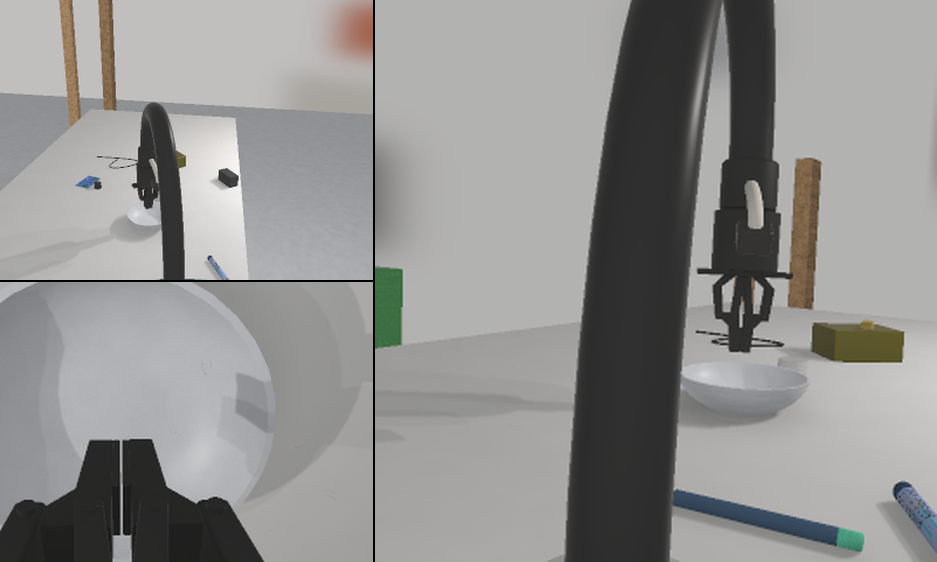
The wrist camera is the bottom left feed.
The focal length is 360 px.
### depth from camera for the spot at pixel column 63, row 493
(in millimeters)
~179 millimeters

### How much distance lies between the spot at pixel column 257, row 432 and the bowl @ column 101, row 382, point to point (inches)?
~2.9 inches

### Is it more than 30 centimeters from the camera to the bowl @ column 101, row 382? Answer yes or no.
no

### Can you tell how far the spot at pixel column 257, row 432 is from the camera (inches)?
~6.3 inches

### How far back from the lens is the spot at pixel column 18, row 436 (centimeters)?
~16.4 centimeters

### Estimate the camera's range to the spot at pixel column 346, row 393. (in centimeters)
~19.6 centimeters

